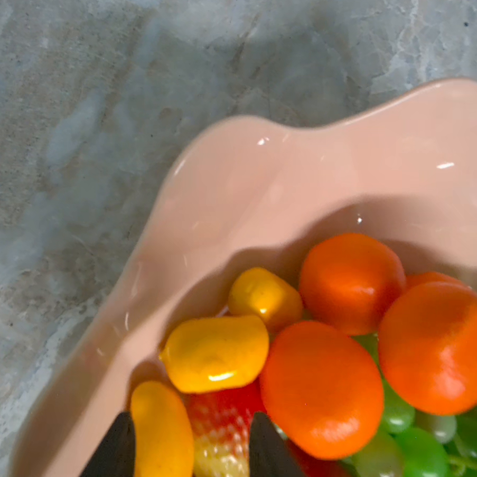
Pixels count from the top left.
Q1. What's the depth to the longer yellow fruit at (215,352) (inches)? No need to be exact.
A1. I'd say 5 inches.

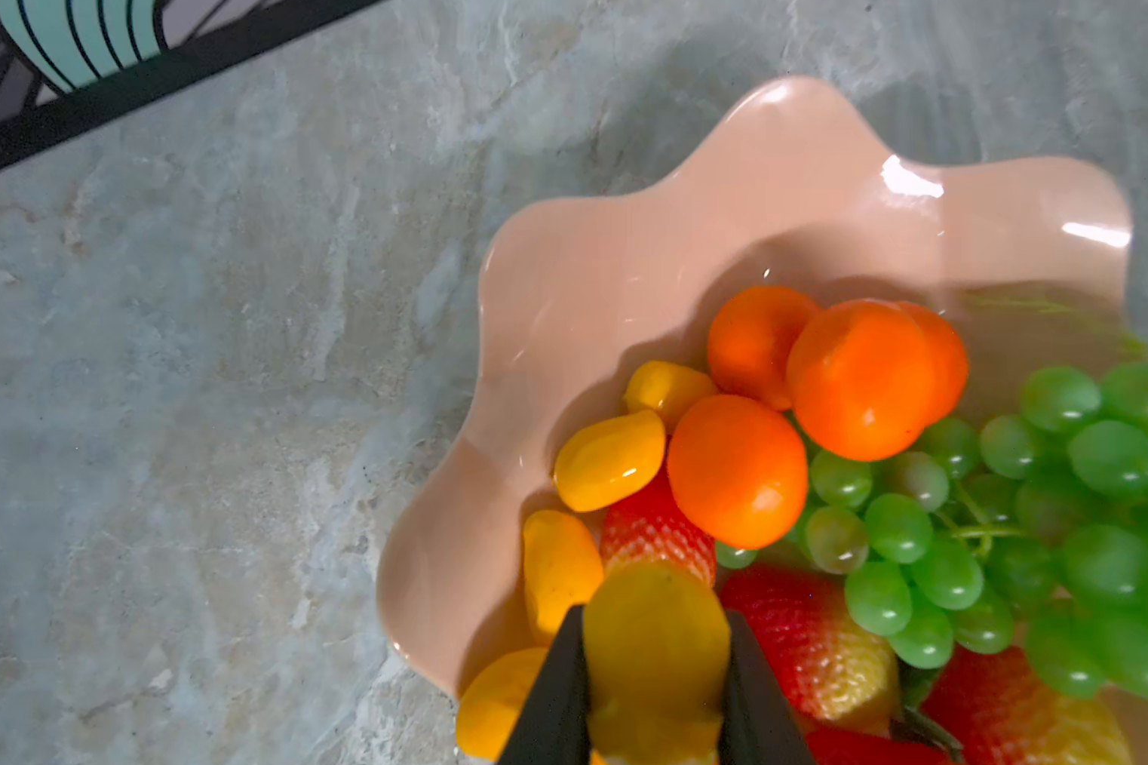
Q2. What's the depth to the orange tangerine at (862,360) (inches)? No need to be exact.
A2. I'd say 5 inches.

